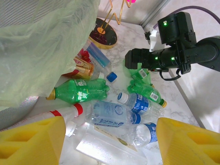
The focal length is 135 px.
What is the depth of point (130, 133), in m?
0.38
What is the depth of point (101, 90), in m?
0.36
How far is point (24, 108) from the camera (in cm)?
25.5
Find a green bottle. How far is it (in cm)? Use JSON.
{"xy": [80, 90], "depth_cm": 32.3}
